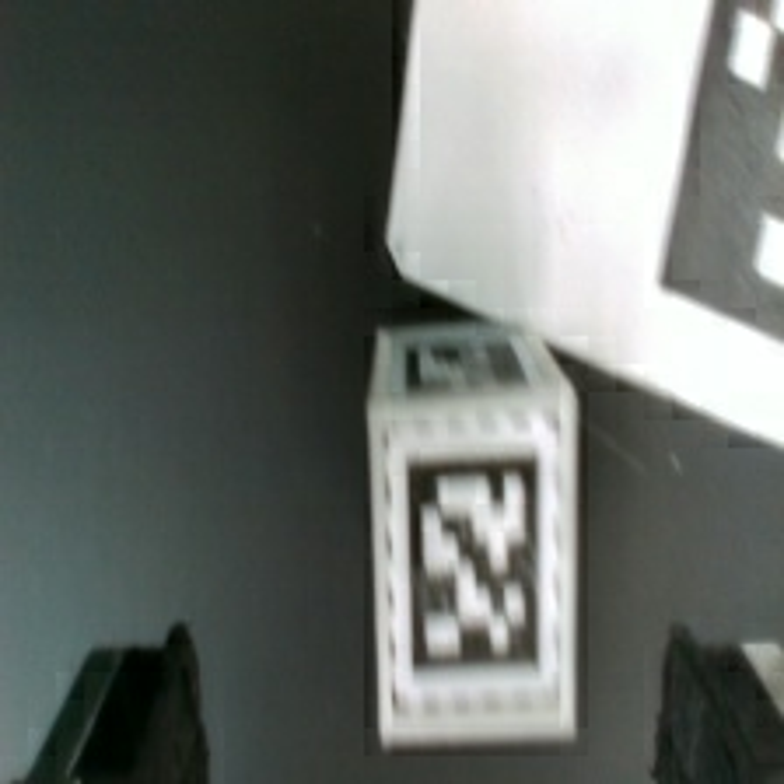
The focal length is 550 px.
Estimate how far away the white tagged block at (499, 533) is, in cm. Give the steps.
Actual span ≈ 3.1 cm
Edges: (376, 533), (575, 533)
Span in the image = 575 - 376 = 199 px
Distance = focal length · actual span / span in the image = 550 · 3.1 / 199 = 8.6 cm
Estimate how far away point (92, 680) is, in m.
0.073
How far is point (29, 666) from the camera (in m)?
0.124
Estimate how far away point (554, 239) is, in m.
0.108
